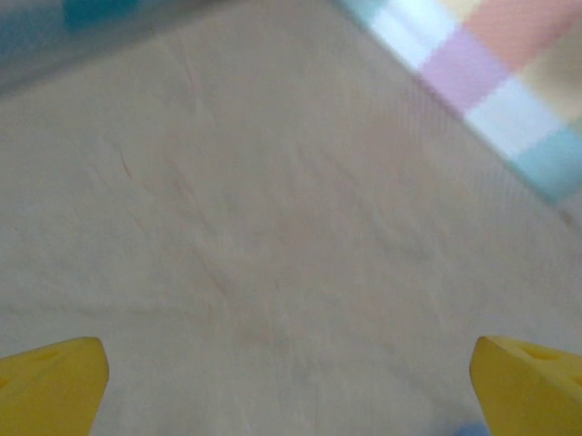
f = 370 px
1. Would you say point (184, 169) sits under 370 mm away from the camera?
Yes
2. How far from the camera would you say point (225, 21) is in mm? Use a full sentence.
Point (225, 21) appears at a camera distance of 367 mm.
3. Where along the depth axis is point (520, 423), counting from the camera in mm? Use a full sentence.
In camera coordinates, point (520, 423) has a depth of 80 mm.
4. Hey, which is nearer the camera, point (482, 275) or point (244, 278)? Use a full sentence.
Looking at point (482, 275) and point (244, 278), the camera sits closer to point (244, 278).
